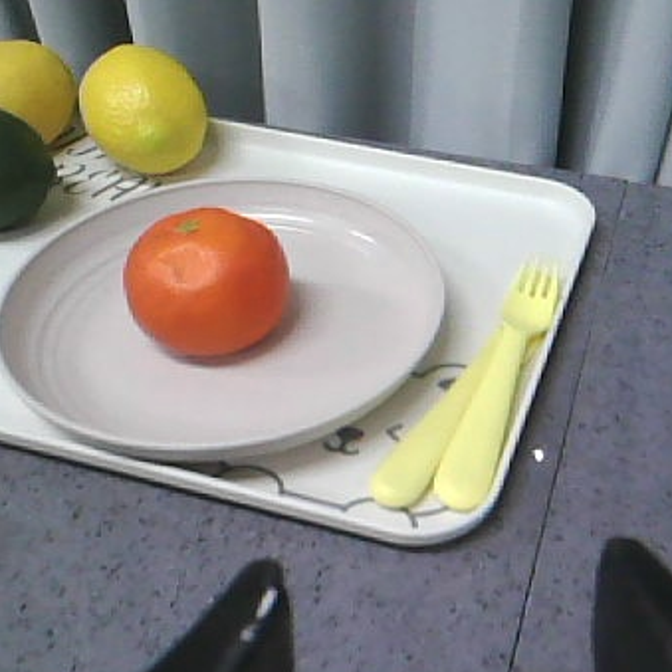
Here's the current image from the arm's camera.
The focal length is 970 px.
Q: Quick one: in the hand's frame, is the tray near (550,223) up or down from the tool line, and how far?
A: 4.8 centimeters down
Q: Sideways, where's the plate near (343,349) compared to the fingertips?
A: 4.4 centimeters to the left
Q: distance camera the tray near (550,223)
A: 53.7 centimeters
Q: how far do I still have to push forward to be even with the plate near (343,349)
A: 32.7 centimeters
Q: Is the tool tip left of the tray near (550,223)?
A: yes
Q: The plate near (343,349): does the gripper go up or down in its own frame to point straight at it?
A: down
